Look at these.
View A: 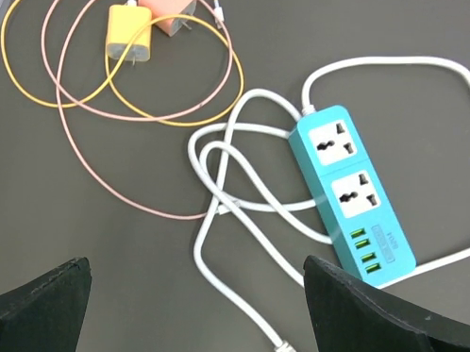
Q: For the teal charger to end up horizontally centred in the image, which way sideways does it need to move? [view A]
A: left
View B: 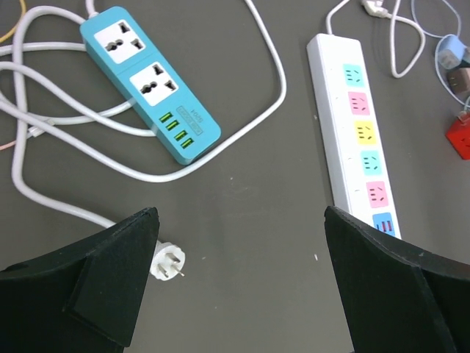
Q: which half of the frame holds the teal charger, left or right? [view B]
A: left
